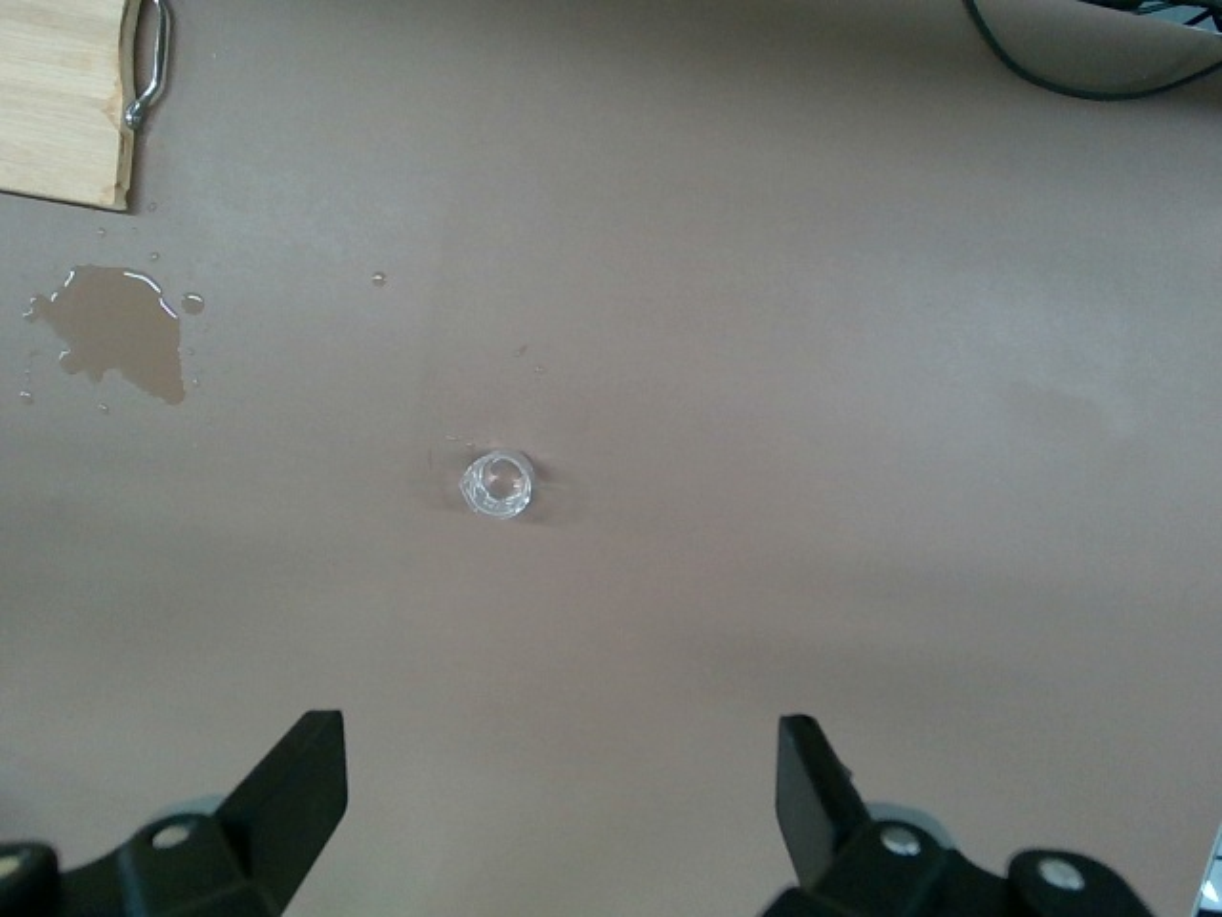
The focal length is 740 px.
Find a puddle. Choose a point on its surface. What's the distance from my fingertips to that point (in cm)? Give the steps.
Where the fingertips would meet: at (567, 730), depth: about 16.4 cm
Puddle: at (111, 319), depth: about 57.2 cm
Forward = object depth - fingertip depth = 57.2 - 16.4 = 40.8 cm
Right of the fingertips: about -38.3 cm
Down from the fingertips: about -17.0 cm
Straight-line distance = sqrt(forward^2 + right^2 + down^2) = sqrt(40.8^2 + (-38.3)^2 + (-17.0)^2) = 58.5 cm
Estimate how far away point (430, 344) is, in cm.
58.0
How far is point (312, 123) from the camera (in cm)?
55.5
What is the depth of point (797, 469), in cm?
59.9
